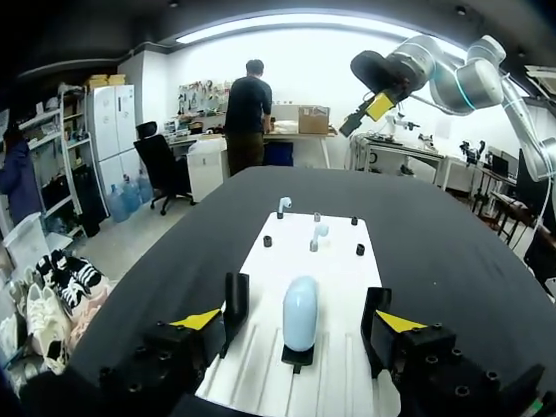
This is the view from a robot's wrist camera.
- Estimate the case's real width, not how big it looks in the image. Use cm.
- 2.2 centimetres.
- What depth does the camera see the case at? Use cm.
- 12.4 centimetres.
